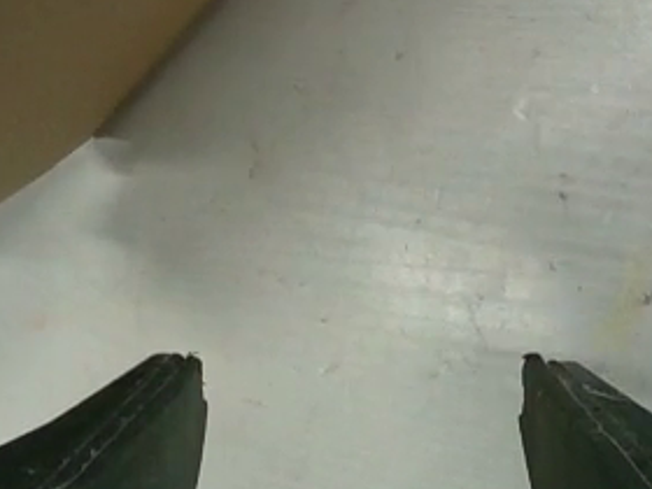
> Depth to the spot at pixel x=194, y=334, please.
Around 253 mm
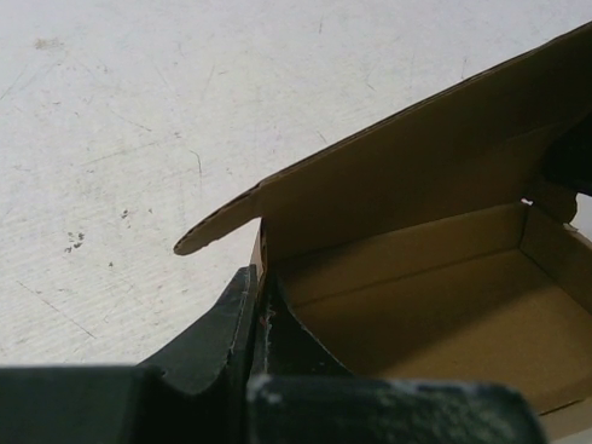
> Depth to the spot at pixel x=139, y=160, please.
Around 248 mm
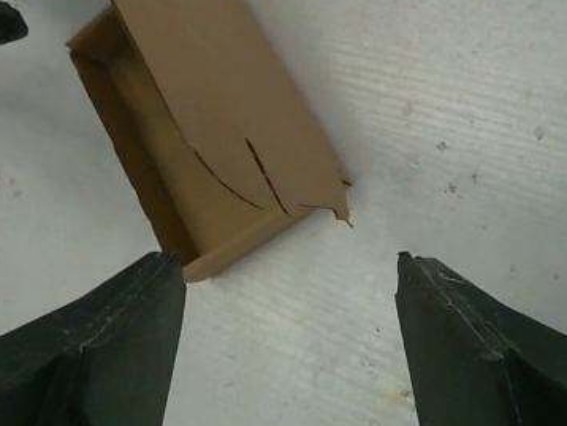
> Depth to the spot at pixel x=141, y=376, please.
Around 114 mm
